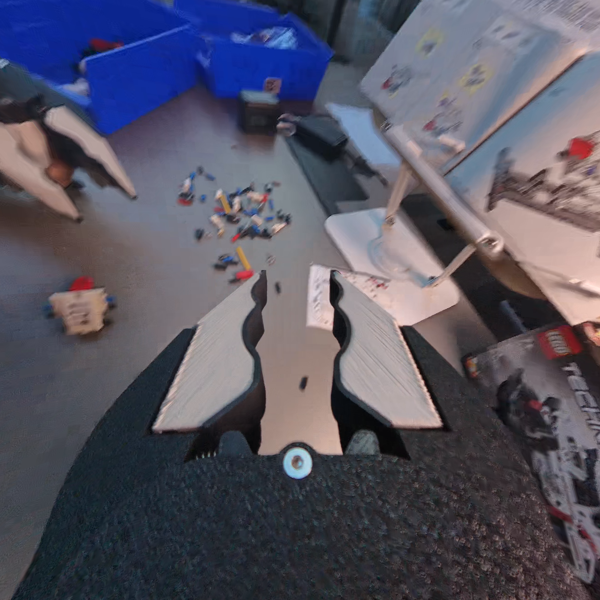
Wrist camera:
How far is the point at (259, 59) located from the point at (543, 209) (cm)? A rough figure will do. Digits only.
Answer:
59
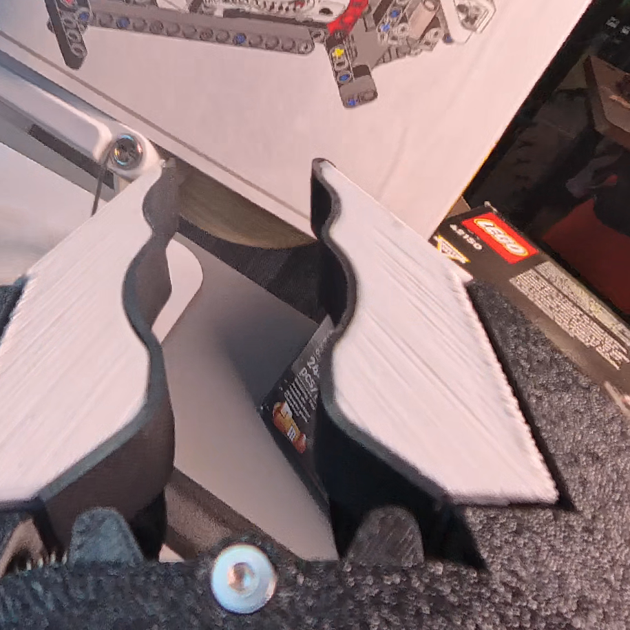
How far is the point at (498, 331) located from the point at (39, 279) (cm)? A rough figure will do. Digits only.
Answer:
7
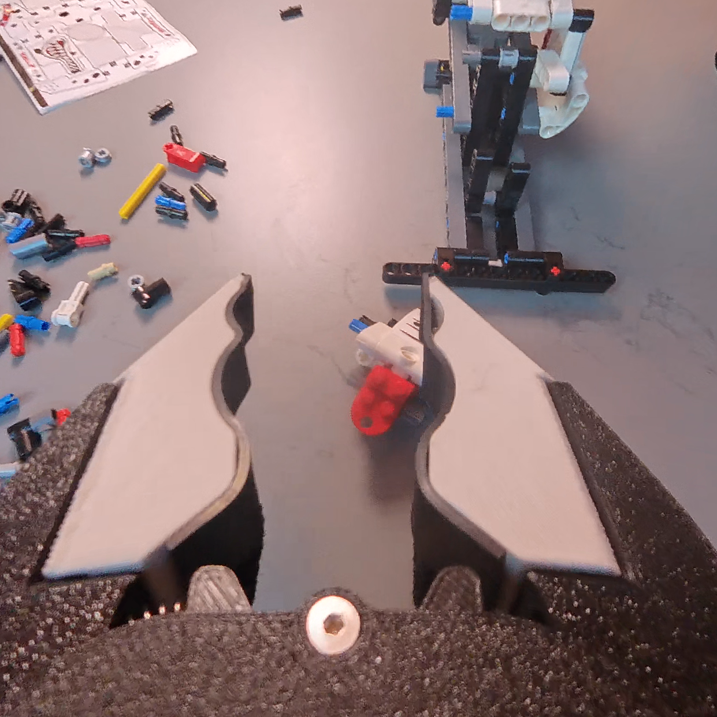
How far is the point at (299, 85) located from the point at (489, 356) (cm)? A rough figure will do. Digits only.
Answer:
26
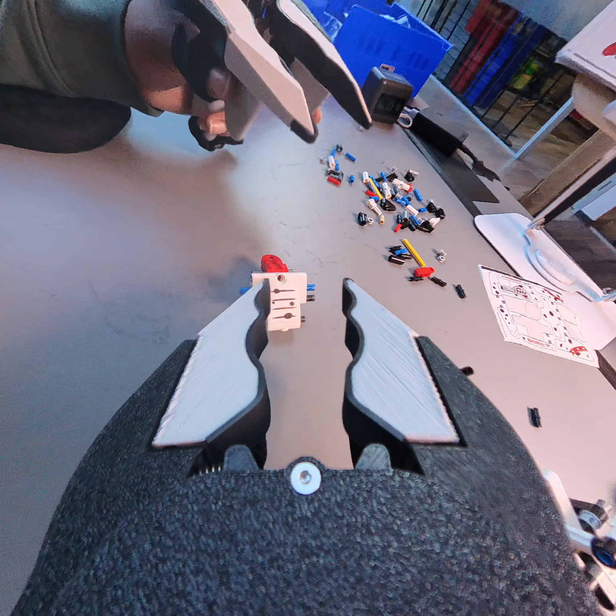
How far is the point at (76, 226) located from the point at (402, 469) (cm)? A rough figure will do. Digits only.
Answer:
24
